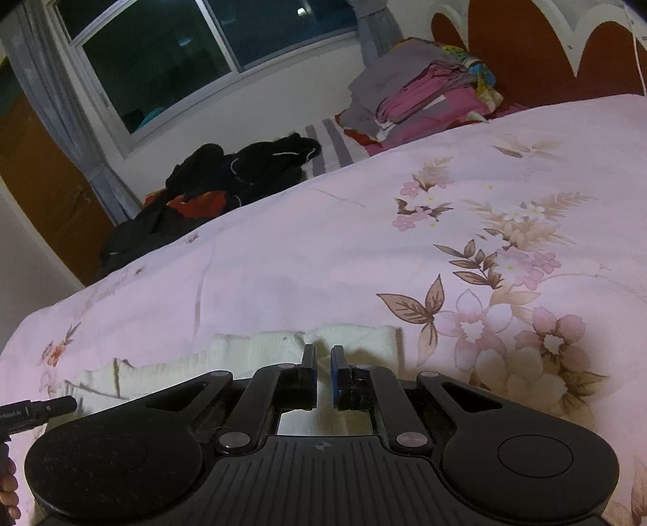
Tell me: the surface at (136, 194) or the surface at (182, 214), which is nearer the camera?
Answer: The surface at (182, 214).
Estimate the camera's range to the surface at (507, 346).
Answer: 0.152 m.
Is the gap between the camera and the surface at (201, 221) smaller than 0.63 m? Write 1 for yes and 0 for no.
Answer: 0
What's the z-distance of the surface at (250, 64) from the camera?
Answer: 1.376 m.
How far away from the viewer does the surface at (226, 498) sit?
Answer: 0.038 m.
